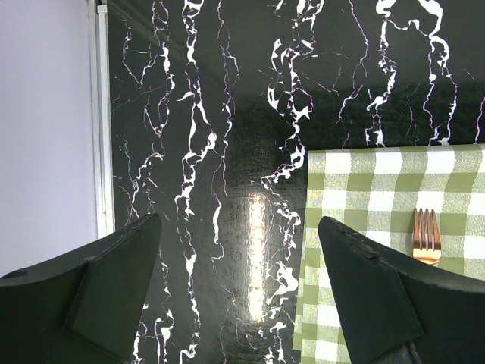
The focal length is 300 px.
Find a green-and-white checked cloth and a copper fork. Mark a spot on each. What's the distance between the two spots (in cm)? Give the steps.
Green-and-white checked cloth: at (369, 189), depth ≈ 32.2 cm
Copper fork: at (427, 242), depth ≈ 31.2 cm
Offset across the image ≈ 8.1 cm
Depth offset = 32.2 - 31.2 = 1.0 cm
Straight-line distance = sqrt(offset across the image^2 + depth offset^2) = sqrt(8.1^2 + 1.0^2) = 8.2 cm
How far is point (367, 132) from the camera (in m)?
0.327
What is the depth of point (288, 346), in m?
0.372
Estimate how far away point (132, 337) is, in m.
0.113
